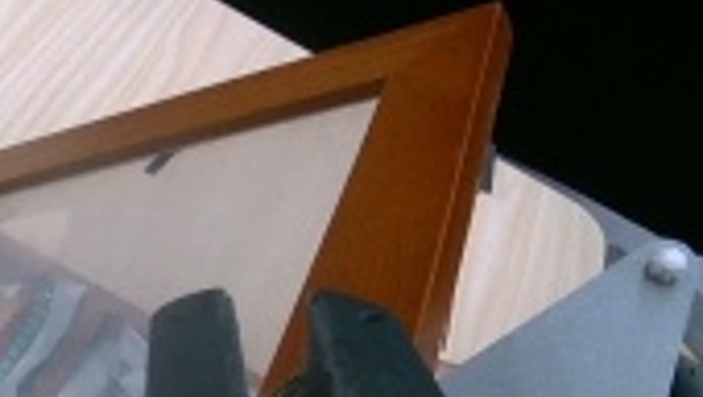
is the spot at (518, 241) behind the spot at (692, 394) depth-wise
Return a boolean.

false

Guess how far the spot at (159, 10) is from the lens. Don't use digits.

fifty-one centimetres

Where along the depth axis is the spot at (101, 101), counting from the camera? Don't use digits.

forty-four centimetres

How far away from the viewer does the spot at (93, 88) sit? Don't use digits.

forty-four centimetres

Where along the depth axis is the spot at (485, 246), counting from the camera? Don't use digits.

fifty-one centimetres

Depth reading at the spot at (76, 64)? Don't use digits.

forty-five centimetres

